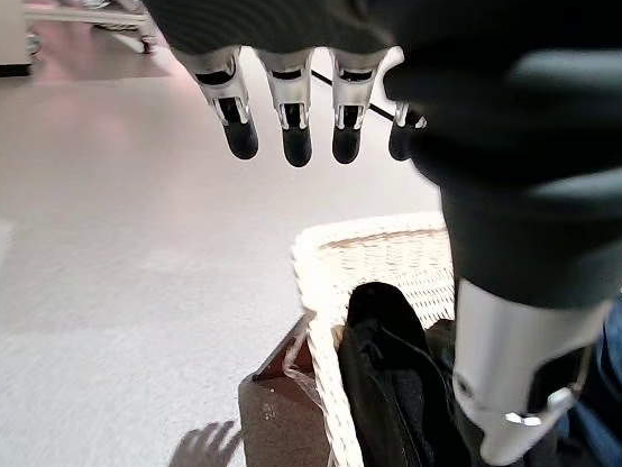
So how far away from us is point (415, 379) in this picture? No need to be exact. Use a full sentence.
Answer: Seen from the camera, point (415, 379) lies at a depth of 0.25 metres.
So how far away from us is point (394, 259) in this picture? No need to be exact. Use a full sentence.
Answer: Seen from the camera, point (394, 259) lies at a depth of 0.41 metres.
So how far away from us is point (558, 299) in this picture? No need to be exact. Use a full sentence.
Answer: Seen from the camera, point (558, 299) lies at a depth of 0.08 metres.
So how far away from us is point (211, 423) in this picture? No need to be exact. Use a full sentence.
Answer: Seen from the camera, point (211, 423) lies at a depth of 0.61 metres.
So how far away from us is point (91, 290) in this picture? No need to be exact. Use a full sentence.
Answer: Seen from the camera, point (91, 290) lies at a depth of 0.75 metres.
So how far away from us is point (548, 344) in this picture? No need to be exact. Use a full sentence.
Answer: Seen from the camera, point (548, 344) lies at a depth of 0.09 metres.
